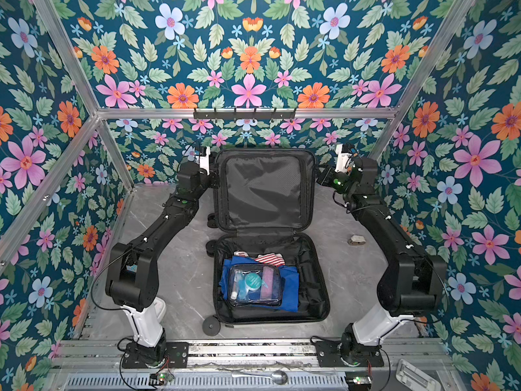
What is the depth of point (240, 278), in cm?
84.9
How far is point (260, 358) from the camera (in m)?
0.759
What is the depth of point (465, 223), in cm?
70.0
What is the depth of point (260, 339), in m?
0.794
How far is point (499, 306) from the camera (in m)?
0.613
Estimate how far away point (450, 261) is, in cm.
75.3
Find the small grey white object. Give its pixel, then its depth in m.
(353, 240), 0.990 m
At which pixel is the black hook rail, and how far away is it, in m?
(214, 114), 0.931 m
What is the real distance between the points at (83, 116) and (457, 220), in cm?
131.4
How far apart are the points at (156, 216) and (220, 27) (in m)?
0.770
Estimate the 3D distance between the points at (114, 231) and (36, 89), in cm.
61.5
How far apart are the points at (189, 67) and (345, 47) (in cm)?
52.2
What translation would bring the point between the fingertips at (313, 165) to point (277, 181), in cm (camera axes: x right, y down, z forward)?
-12.1, 5.4, 4.9
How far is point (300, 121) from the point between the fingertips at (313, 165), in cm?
25.4
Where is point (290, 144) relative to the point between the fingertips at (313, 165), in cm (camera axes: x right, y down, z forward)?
-2.3, -13.7, 23.5
